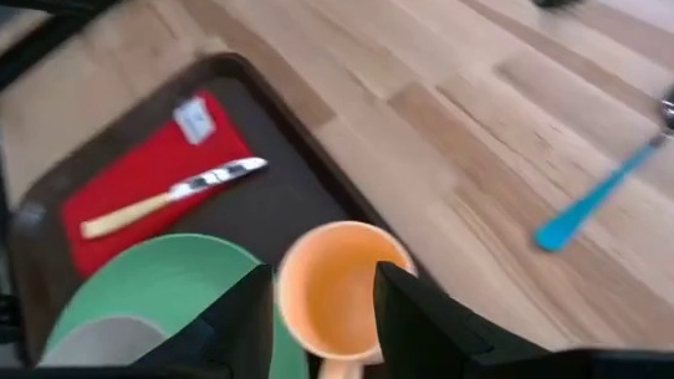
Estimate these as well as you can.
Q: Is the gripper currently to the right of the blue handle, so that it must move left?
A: no
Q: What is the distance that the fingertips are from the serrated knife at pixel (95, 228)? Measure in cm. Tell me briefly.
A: 40.3 cm, roughly.
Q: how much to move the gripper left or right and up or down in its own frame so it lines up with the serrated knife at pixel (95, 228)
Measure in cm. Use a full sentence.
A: The gripper should go 22.1 cm to the left and 12.0 cm down.
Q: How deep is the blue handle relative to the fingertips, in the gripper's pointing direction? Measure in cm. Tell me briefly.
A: Still 18.0 cm.
